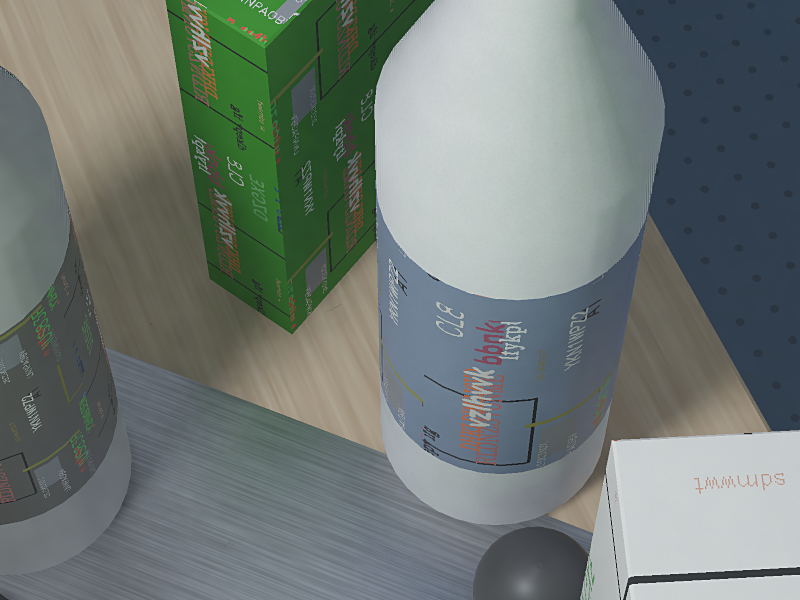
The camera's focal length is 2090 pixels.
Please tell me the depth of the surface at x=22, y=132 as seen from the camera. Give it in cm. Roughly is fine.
53 cm
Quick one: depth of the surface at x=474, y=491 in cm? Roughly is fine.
67 cm
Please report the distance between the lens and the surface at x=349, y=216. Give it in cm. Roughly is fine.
71 cm
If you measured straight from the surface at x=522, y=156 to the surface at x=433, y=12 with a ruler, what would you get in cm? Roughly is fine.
4 cm
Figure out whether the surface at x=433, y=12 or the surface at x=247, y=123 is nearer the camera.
The surface at x=433, y=12
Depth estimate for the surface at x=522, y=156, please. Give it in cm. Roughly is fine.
52 cm
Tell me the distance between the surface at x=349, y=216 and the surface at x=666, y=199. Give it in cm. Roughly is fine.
78 cm
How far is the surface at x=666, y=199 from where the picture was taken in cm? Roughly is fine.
147 cm
